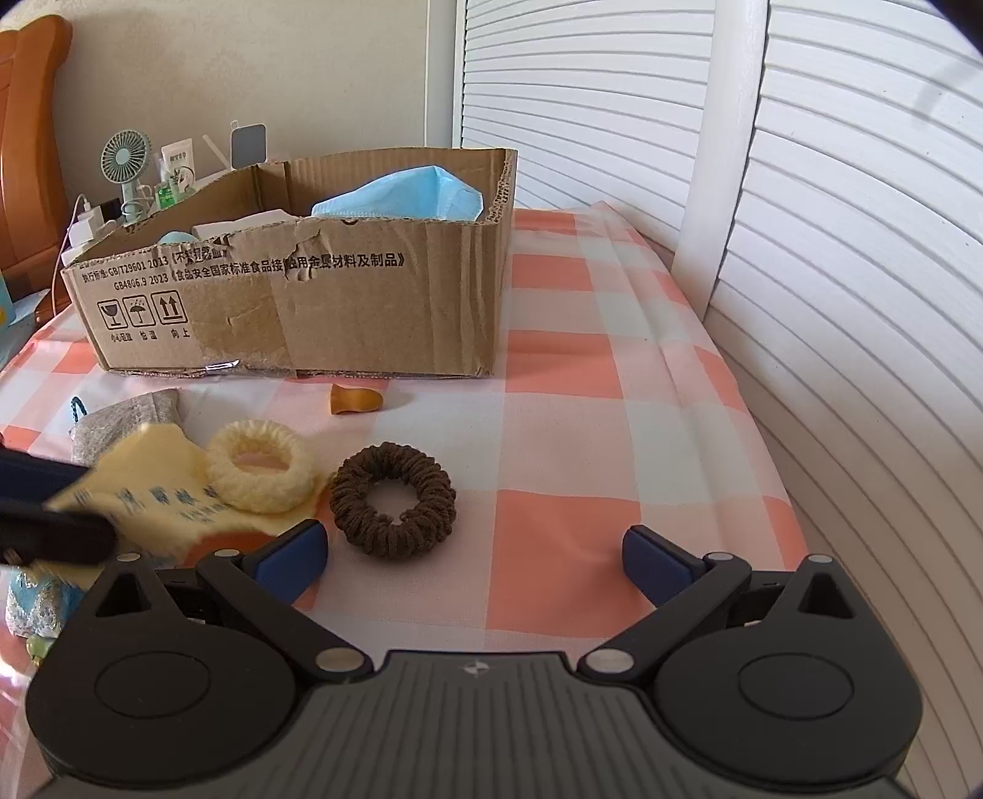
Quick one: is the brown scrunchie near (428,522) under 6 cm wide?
Yes
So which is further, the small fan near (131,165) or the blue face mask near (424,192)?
small fan
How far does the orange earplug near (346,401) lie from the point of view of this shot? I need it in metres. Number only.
0.198
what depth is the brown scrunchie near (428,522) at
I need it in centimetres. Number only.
14.5
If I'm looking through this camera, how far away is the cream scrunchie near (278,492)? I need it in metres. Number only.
0.150
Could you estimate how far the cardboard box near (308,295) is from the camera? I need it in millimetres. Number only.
184
